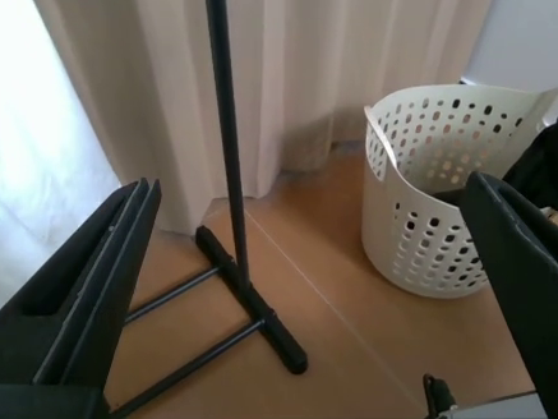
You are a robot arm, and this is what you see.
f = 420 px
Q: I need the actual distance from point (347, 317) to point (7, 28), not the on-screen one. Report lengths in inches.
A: 29.7 inches
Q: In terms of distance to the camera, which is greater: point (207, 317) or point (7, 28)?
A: point (207, 317)
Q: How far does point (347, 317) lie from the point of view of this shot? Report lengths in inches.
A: 34.9 inches
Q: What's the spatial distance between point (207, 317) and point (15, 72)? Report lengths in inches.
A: 23.2 inches
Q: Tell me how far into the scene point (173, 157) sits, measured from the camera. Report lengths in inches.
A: 31.5 inches
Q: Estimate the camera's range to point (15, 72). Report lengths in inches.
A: 17.7 inches
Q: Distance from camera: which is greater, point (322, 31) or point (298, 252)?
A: point (298, 252)
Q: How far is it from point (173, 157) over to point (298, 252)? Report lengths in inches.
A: 14.8 inches
